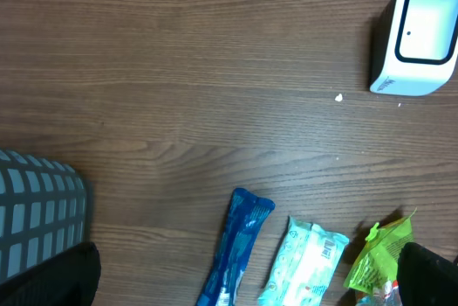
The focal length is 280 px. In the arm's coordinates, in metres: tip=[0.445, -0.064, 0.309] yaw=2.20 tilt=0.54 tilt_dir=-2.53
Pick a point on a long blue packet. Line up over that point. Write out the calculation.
Long blue packet: pixel (252, 208)
Where the gripper would land: (240, 201)
Gap right in the picture ≈ 0.016 m
Gap up in the picture ≈ -0.008 m
Picture right, in the arm's axes = (cos(yaw), sin(yaw)) = (cos(2.20), sin(2.20)) = (-0.589, 0.808)
Picture up, in the arm's axes = (-sin(yaw), cos(yaw)) = (-0.808, -0.589)
Move = gap right * picture right + gap up * picture up = 0.016 * (-0.589, 0.808) + (-0.008) * (-0.808, -0.589) = (-0.003, 0.018) m
New position = tip + move = (0.445, -0.064) + (-0.003, 0.018) = (0.442, -0.046) m
Length of the move = sqrt((-0.003)^2 + 0.018^2) = 0.018 m
Lined up before moving (within 0.02 m)? 0.018 < 0.02, so yes
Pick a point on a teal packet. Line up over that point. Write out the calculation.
Teal packet: pixel (311, 247)
Where the gripper would land: (240, 201)
Gap right in the picture ≈ 0.095 m
Gap up in the picture ≈ -0.058 m
Picture right, in the arm's axes = (cos(yaw), sin(yaw)) = (cos(2.20), sin(2.20)) = (-0.589, 0.808)
Picture up, in the arm's axes = (-sin(yaw), cos(yaw)) = (-0.808, -0.589)
Move = gap right * picture right + gap up * picture up = 0.095 * (-0.589, 0.808) + (-0.058) * (-0.808, -0.589) = (-0.009, 0.111) m
New position = tip + move = (0.445, -0.064) + (-0.009, 0.111) = (0.436, 0.047) m
Length of the move = sqrt((-0.009)^2 + 0.111^2) = 0.111 m
Lined up before moving (within 0.02 m)? 0.111 >= 0.02, so no
